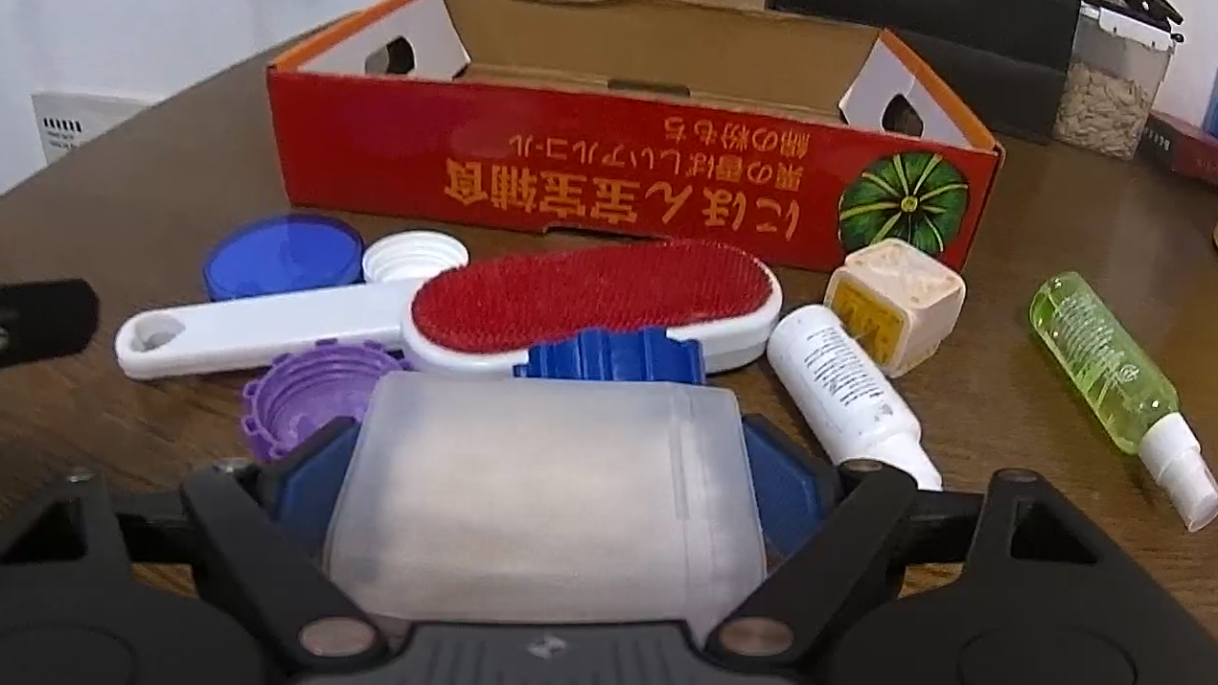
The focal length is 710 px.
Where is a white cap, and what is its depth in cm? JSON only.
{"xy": [415, 256], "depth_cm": 27.2}
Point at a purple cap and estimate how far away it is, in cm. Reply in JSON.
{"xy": [310, 402], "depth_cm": 19.7}
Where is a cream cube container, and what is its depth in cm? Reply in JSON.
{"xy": [899, 302], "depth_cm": 23.0}
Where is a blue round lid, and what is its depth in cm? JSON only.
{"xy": [286, 254], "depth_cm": 27.3}
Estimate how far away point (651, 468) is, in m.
0.12
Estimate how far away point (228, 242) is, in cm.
28.1
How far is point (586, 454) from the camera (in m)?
0.12
